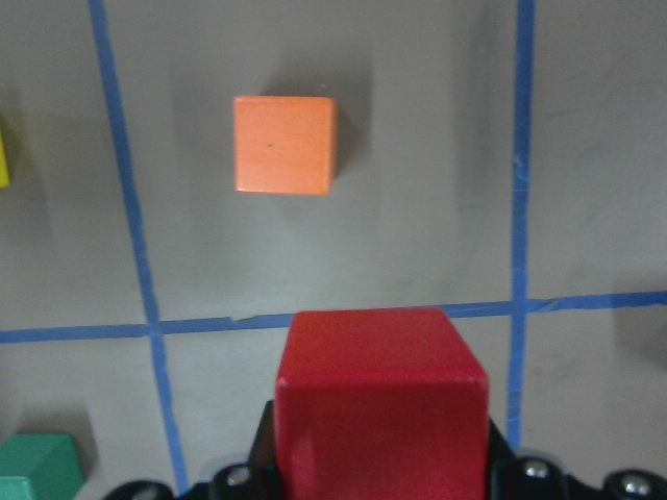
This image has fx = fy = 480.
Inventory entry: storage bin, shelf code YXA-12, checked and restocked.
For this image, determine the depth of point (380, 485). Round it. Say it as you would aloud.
Five inches

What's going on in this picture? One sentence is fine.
A red block is close to the camera at a dark gripper, above a grey surface marked with blue lines where other colourful objects sit.

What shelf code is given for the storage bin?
The shelf code for the storage bin is YXA-12.

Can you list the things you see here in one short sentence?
I see a red block, an orange block, a green block, part of a yellow object, blue lines on a grey surface, and some dark gripper parts.

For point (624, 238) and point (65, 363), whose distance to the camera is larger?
Point (65, 363)

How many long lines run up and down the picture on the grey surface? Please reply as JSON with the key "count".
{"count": 2}

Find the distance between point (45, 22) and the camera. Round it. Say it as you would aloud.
Eleven inches

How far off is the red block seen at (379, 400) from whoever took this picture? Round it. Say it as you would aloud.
Five inches

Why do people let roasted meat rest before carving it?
Resting lets the juices settle so the meat loses less of them when it is cut.

